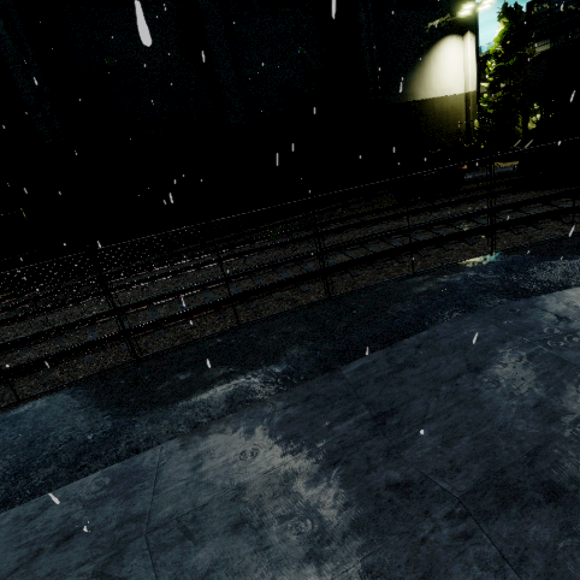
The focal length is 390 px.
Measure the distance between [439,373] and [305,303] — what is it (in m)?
4.17

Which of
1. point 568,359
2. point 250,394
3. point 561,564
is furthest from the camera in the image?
point 250,394

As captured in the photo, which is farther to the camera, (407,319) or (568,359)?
(407,319)

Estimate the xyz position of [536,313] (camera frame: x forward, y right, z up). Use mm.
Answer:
(5264, 3548, -348)

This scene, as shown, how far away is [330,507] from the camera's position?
302 centimetres

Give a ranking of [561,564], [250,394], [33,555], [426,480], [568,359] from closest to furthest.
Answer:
[561,564] < [426,480] < [33,555] < [568,359] < [250,394]

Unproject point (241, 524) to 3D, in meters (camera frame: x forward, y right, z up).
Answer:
(3.08, -0.40, -1.96)

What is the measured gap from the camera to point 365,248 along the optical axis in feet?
37.0

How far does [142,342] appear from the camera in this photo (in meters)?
7.91

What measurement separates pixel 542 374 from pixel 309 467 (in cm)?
273

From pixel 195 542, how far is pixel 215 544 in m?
0.19

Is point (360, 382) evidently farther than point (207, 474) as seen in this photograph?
Yes

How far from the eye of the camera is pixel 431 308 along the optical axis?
22.1 ft

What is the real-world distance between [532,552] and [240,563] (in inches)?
80.8

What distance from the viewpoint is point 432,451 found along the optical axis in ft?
10.8

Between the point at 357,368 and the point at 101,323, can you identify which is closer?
the point at 357,368

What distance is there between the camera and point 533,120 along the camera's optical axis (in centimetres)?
2593

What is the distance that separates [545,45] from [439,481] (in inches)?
1396

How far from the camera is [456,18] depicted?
93.5 ft

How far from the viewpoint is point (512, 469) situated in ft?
9.54

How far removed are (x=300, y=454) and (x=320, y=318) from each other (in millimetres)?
3848

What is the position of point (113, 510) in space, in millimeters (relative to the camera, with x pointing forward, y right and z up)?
(3592, -1652, -2095)

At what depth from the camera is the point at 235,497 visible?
3.37 metres
